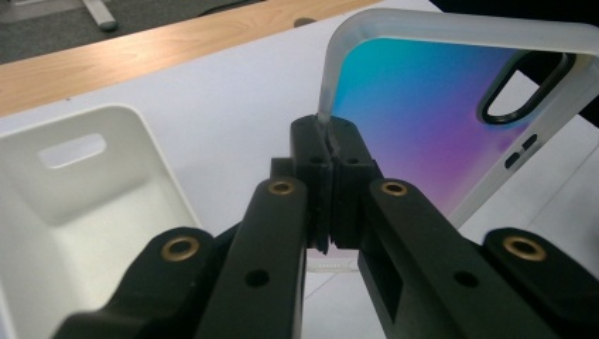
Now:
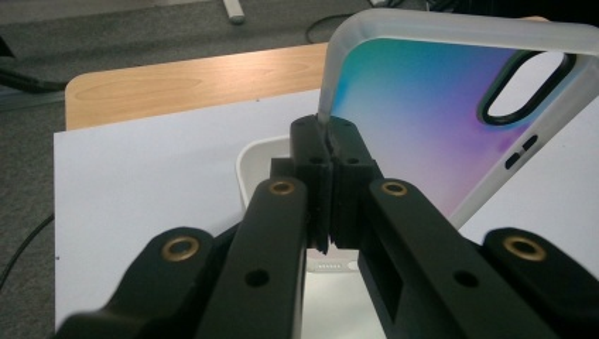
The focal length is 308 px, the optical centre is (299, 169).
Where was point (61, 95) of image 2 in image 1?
out of view
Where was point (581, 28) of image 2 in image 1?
on the gripper
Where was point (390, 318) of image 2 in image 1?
on the gripper
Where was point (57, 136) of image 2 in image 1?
out of view
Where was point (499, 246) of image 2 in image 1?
on the gripper
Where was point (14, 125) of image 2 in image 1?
out of view
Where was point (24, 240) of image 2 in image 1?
out of view
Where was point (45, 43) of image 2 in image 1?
out of view
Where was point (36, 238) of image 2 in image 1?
out of view
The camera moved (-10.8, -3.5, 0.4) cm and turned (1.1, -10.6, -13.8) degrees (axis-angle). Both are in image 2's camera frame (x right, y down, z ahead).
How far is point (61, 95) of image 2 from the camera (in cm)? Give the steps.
In image 1: out of view, so can't triangulate
Depth by eye ≈ 109.8 cm
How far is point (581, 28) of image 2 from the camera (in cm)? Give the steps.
In image 1: it moves with the camera, so can't triangulate
Depth by eye ≈ 10.0 cm
